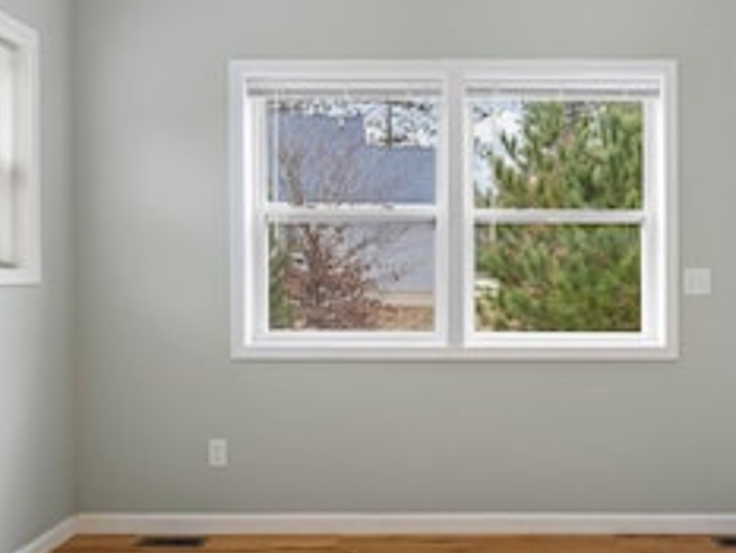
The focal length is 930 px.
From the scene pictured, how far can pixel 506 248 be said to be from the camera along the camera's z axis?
4403 mm

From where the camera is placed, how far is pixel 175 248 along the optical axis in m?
4.40

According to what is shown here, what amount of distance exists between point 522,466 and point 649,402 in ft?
2.14

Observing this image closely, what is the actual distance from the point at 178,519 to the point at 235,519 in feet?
0.85

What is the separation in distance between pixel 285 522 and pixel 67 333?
131 centimetres

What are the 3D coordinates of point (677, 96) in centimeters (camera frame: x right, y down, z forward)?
(143, -83, 416)

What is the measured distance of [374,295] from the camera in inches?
176

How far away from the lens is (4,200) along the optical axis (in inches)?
158

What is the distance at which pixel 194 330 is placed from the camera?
4.39m

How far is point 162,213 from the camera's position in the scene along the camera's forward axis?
4.40m

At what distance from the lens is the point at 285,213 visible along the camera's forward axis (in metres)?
4.46

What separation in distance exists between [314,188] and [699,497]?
2309 mm

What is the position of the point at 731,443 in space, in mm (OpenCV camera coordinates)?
(1685, 772, 4164)

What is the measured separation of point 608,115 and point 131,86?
222 centimetres

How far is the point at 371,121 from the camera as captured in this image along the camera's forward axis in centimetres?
446

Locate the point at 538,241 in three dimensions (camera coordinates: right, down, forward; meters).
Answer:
(0.83, -0.17, 4.40)

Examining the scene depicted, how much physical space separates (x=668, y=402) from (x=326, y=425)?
158 cm

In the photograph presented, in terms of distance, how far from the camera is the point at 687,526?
13.7 feet
